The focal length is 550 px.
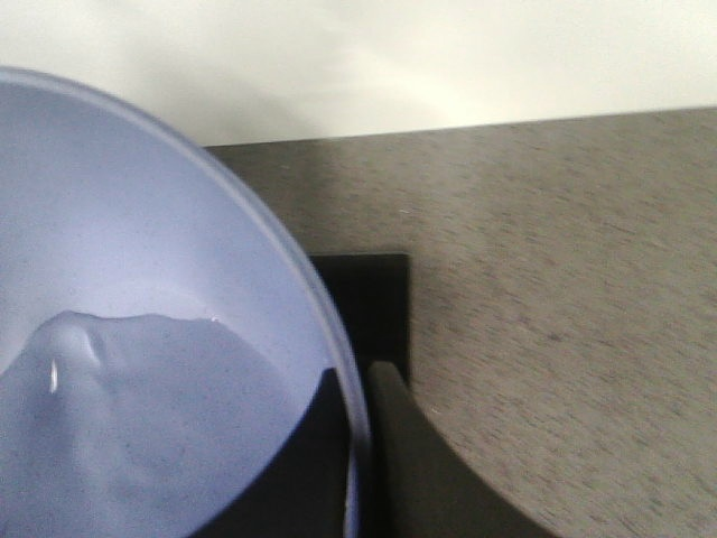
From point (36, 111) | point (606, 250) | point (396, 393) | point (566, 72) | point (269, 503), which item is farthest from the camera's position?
point (566, 72)

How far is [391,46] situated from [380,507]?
0.341 metres

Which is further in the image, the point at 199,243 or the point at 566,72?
the point at 566,72

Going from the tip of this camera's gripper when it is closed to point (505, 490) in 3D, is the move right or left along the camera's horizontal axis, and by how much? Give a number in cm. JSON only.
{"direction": "right", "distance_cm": 8.0}

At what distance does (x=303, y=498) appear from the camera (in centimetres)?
6.9

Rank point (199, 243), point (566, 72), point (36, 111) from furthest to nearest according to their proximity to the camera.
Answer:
point (566, 72) → point (199, 243) → point (36, 111)

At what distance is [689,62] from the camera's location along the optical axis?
387 mm

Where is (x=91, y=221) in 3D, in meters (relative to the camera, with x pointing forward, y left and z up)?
(0.155, 0.076, 0.010)

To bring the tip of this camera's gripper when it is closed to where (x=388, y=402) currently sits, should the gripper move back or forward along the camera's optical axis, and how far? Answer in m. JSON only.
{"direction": "back", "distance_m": 0.022}

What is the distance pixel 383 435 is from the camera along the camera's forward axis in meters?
0.086

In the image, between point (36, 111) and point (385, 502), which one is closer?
point (385, 502)

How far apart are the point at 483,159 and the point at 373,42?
0.387 ft

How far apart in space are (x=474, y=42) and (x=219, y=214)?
0.283 meters

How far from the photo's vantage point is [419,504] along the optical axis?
67 mm

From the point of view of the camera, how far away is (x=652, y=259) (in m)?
0.359

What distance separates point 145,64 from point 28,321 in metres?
0.278

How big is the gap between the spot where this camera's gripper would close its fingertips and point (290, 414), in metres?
0.048

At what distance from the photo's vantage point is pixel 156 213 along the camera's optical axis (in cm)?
15.2

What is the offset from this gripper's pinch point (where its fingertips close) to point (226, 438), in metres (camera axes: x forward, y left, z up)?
(0.042, 0.040, -0.021)

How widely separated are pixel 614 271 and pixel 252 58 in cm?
28.4

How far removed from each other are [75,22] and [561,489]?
414 millimetres

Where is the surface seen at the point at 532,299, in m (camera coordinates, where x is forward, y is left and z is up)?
(0.361, -0.111, -0.028)

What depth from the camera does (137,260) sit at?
0.161 metres

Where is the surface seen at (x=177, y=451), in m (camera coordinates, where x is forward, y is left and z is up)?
(0.160, 0.054, -0.056)

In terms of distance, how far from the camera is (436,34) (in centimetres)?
36.6

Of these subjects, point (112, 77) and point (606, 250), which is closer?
point (606, 250)

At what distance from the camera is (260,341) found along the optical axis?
16.2 cm
